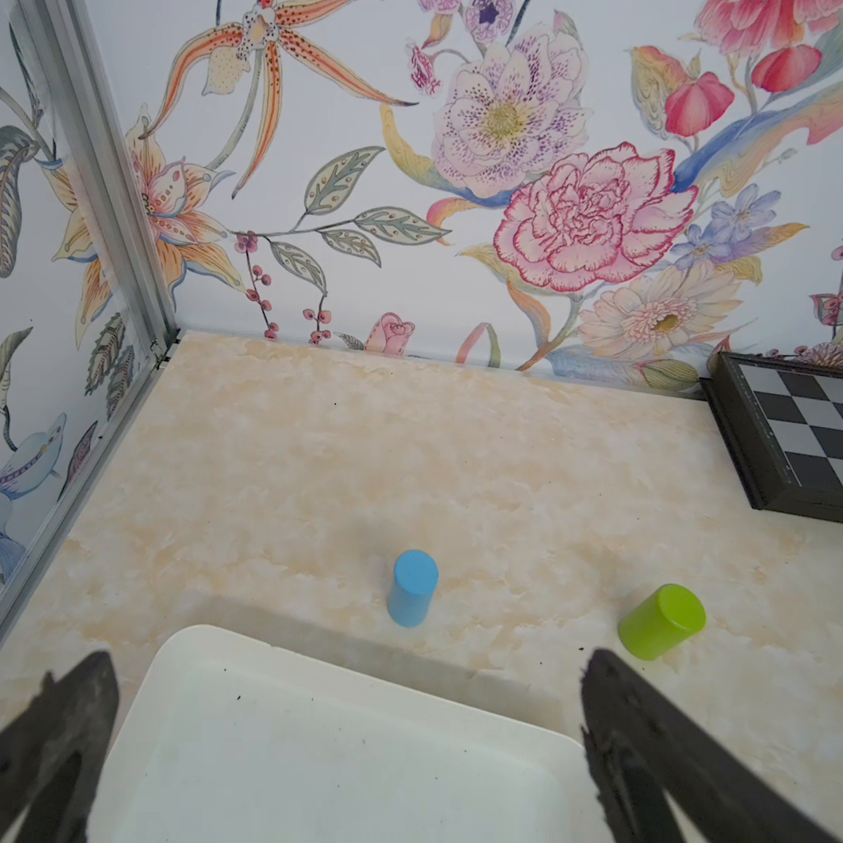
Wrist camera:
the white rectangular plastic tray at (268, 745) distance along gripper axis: 113 mm.
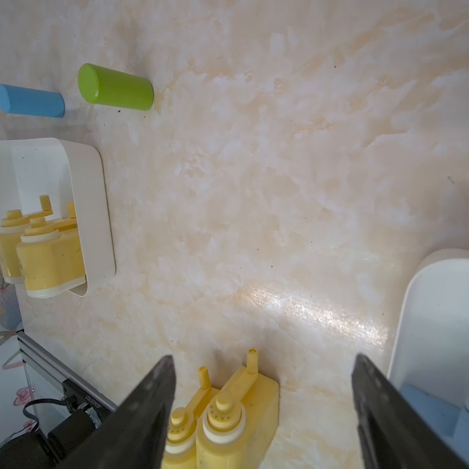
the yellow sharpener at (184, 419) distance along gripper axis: 81 mm.
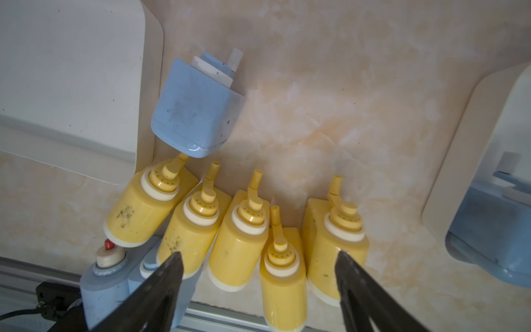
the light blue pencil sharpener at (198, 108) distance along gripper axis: 86 mm.
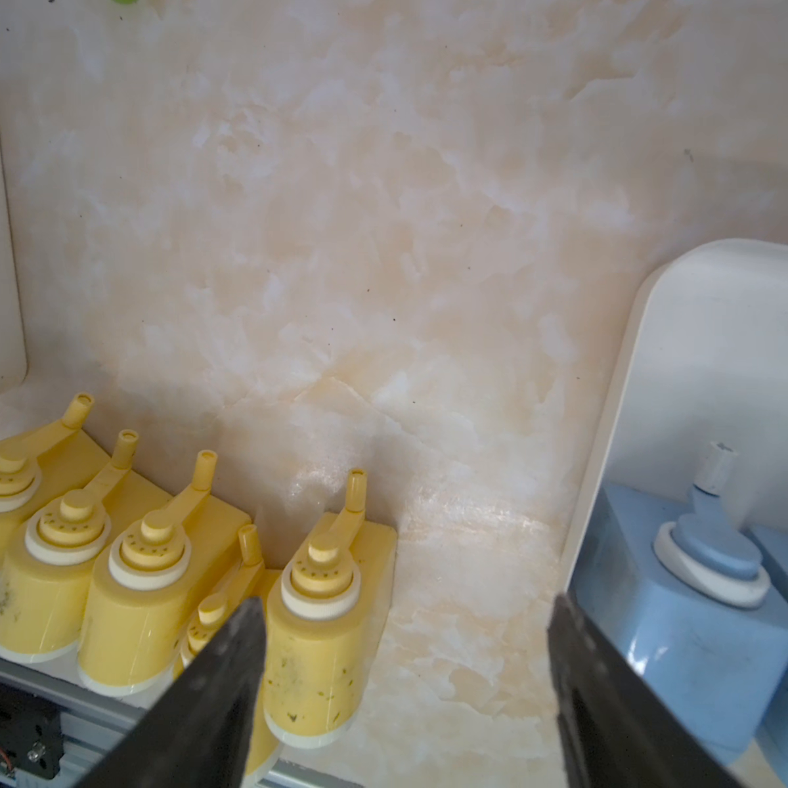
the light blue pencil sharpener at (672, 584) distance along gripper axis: 46 mm.
